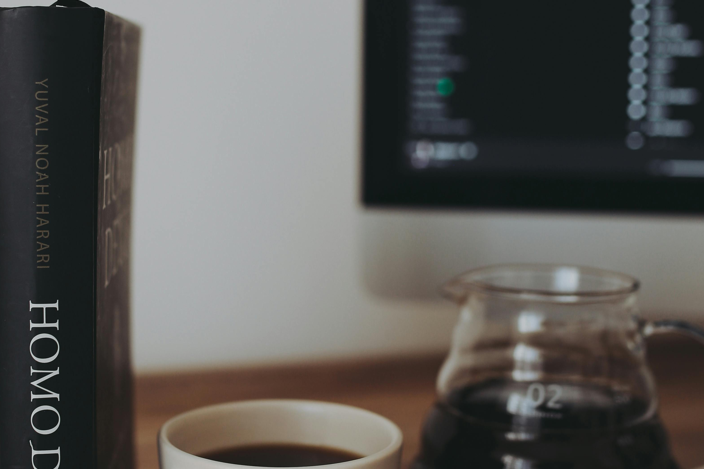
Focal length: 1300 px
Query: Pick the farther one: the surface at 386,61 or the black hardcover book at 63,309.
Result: Comparing the surface at 386,61 with the black hardcover book at 63,309, the object at greater depth is the surface at 386,61.
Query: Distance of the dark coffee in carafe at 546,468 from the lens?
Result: Seen from the camera, the dark coffee in carafe at 546,468 lies at a depth of 21.0 inches.
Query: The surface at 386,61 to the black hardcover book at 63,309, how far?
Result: Going straight from the surface at 386,61 to the black hardcover book at 63,309 covers 11.2 inches.
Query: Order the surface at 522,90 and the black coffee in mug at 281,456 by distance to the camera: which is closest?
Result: In the depth comparison of the surface at 522,90 and the black coffee in mug at 281,456, the closer one is the black coffee in mug at 281,456.
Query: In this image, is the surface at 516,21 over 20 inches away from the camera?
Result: yes
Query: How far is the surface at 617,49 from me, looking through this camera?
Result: By my estimate, the surface at 617,49 is 27.0 inches from the camera.
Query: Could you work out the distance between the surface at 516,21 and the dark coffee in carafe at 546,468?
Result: The segment joining the surface at 516,21 and the dark coffee in carafe at 546,468 has a length of 10.4 inches.
